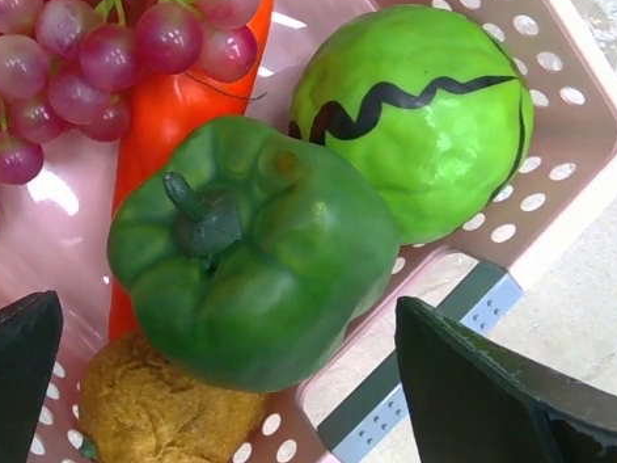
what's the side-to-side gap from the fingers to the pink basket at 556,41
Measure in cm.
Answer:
right by 10.1
